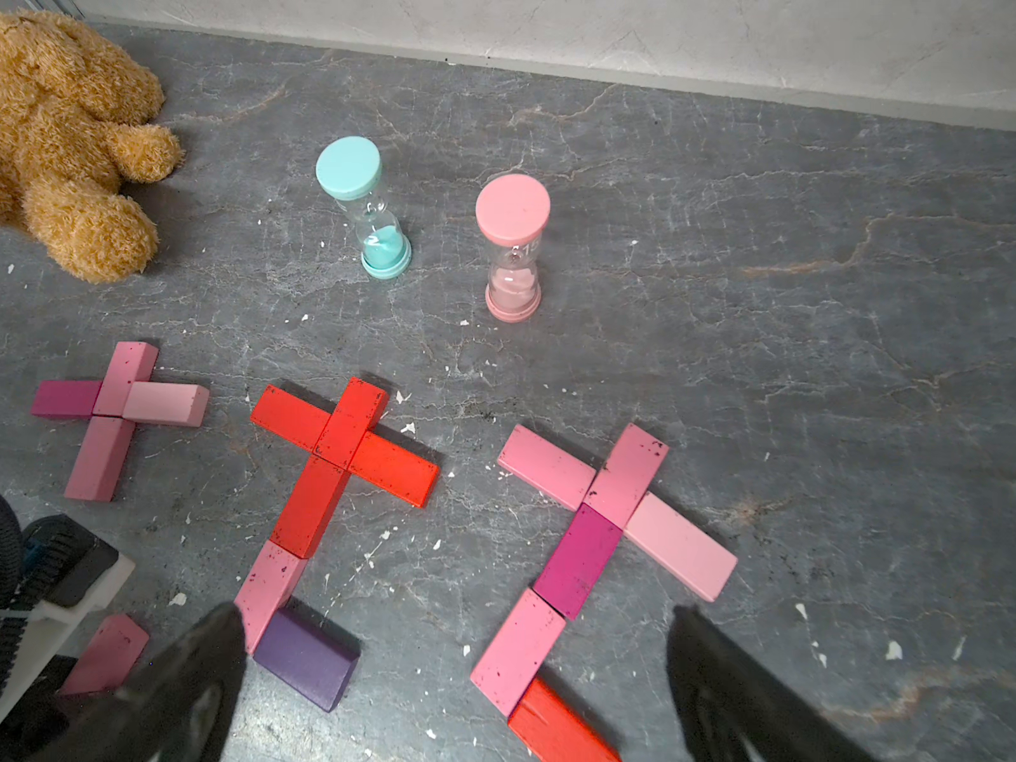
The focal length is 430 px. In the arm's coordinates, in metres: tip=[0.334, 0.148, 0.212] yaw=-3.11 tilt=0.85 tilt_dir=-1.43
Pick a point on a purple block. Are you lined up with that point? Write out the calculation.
Purple block: at (308, 655)
Spot straight below the gripper: (498, 587)
Error right in the image ≈ -0.118 m
Error up in the image ≈ -0.038 m
Image right, in the arm's axes = (cos(yaw), sin(yaw)) = (cos(-3.11), sin(-3.11)) = (-1.000, -0.032)
Image up, in the arm's axes = (-sin(yaw), cos(yaw)) = (0.032, -1.000)
Move = error right * image right + error up * image up = -0.118 * (-1.000, -0.032) + (-0.038) * (0.032, -1.000) = (0.117, 0.042) m
Target = tip + move = (0.334, 0.148) + (0.117, 0.042) = (0.451, 0.190) m
Distance to move = sqrt(0.117^2 + 0.042^2) = 0.124 m
Lined up (within 0.02 m)? 0.124 >= 0.02, so no
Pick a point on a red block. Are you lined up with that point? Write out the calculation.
Red block: at (560, 727)
Spot straight below the gripper: (498, 587)
Error right in the image ≈ 0.034 m
Error up in the image ≈ -0.067 m
Image right, in the arm's axes = (cos(yaw), sin(yaw)) = (cos(-3.11), sin(-3.11)) = (-1.000, -0.032)
Image up, in the arm's axes = (-sin(yaw), cos(yaw)) = (0.032, -1.000)
Move = error right * image right + error up * image up = 0.034 * (-1.000, -0.032) + (-0.067) * (0.032, -1.000) = (-0.036, 0.066) m
Target = tip + move = (0.334, 0.148) + (-0.036, 0.066) = (0.298, 0.214) m
Distance to move = sqrt((-0.036)^2 + 0.066^2) = 0.075 m
Lined up (within 0.02 m)? 0.075 >= 0.02, so no
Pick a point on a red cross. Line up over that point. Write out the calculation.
Red cross: at (347, 436)
Spot straight below the gripper: (498, 587)
Error right in the image ≈ -0.106 m
Error up in the image ≈ 0.090 m
Image right, in the arm's axes = (cos(yaw), sin(yaw)) = (cos(-3.11), sin(-3.11)) = (-1.000, -0.032)
Image up, in the arm's axes = (-sin(yaw), cos(yaw)) = (0.032, -1.000)
Move = error right * image right + error up * image up = -0.106 * (-1.000, -0.032) + 0.090 * (0.032, -1.000) = (0.109, -0.087) m
Target = tip + move = (0.334, 0.148) + (0.109, -0.087) = (0.443, 0.061) m
Distance to move = sqrt(0.109^2 + (-0.087)^2) = 0.139 m
Lined up before the move (within 0.02 m)? 0.139 >= 0.02, so no
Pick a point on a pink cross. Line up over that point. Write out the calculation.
Pink cross: at (119, 415)
Spot straight below the gripper: (498, 587)
Error right in the image ≈ -0.299 m
Error up in the image ≈ 0.111 m
Image right, in the arm's axes = (cos(yaw), sin(yaw)) = (cos(-3.11), sin(-3.11)) = (-1.000, -0.032)
Image up, in the arm's axes = (-sin(yaw), cos(yaw)) = (0.032, -1.000)
Move = error right * image right + error up * image up = -0.299 * (-1.000, -0.032) + 0.111 * (0.032, -1.000) = (0.303, -0.101) m
Target = tip + move = (0.334, 0.148) + (0.303, -0.101) = (0.637, 0.047) m
Distance to move = sqrt(0.303^2 + (-0.101)^2) = 0.319 m
Lined up before the move (within 0.02 m)? 0.319 >= 0.02, so no
